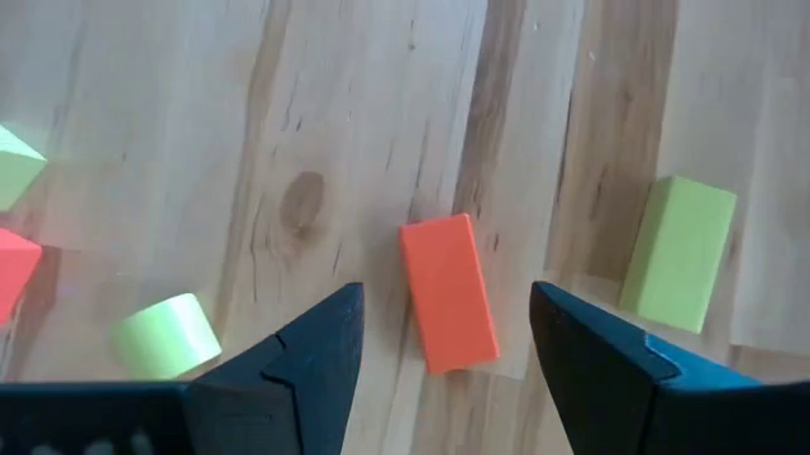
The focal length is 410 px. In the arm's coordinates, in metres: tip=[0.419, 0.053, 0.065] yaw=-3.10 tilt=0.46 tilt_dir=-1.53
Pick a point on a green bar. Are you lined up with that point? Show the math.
Green bar: pixel (23, 162)
Going straight down, the gripper lands at: (438, 288)
Gap right in the picture ≈ -0.172 m
Gap up in the picture ≈ 0.050 m
Picture right, in the arm's axes = (cos(yaw), sin(yaw)) = (cos(-3.10), sin(-3.10)) = (-0.999, -0.042)
Picture up, in the arm's axes = (-sin(yaw), cos(yaw)) = (0.042, -0.999)
Move = gap right * picture right + gap up * picture up = -0.172 * (-0.999, -0.042) + 0.050 * (0.042, -0.999) = (0.174, -0.043) m
Target = tip + move = (0.419, 0.053) + (0.174, -0.043) = (0.593, 0.010) m
Length of the move = sqrt(0.174^2 + (-0.043)^2) = 0.179 m
Lined up (within 0.02 m)? 0.179 >= 0.02, so no
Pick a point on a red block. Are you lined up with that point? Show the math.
Red block: pixel (448, 292)
Going straight down, the gripper lands at: (438, 288)
Gap right in the picture ≈ 0.005 m
Gap up in the picture ≈ -0.002 m
Picture right, in the arm's axes = (cos(yaw), sin(yaw)) = (cos(-3.10), sin(-3.10)) = (-0.999, -0.042)
Picture up, in the arm's axes = (-sin(yaw), cos(yaw)) = (0.042, -0.999)
Move = gap right * picture right + gap up * picture up = 0.005 * (-0.999, -0.042) + (-0.002) * (0.042, -0.999) = (-0.005, 0.002) m
Target = tip + move = (0.419, 0.053) + (-0.005, 0.002) = (0.414, 0.055) m
Length of the move = sqrt((-0.005)^2 + 0.002^2) = 0.005 m
Lined up (within 0.02 m)? 0.005 < 0.02, so yes
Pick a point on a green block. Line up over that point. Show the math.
Green block: pixel (690, 207)
Going straight down, the gripper lands at: (438, 288)
Gap right in the picture ≈ 0.107 m
Gap up in the picture ≈ 0.034 m
Picture right, in the arm's axes = (cos(yaw), sin(yaw)) = (cos(-3.10), sin(-3.10)) = (-0.999, -0.042)
Picture up, in the arm's axes = (-sin(yaw), cos(yaw)) = (0.042, -0.999)
Move = gap right * picture right + gap up * picture up = 0.107 * (-0.999, -0.042) + 0.034 * (0.042, -0.999) = (-0.105, -0.038) m
Target = tip + move = (0.419, 0.053) + (-0.105, -0.038) = (0.314, 0.015) m
Length of the move = sqrt((-0.105)^2 + (-0.038)^2) = 0.112 m
Lined up before the move (within 0.02 m)? 0.112 >= 0.02, so no
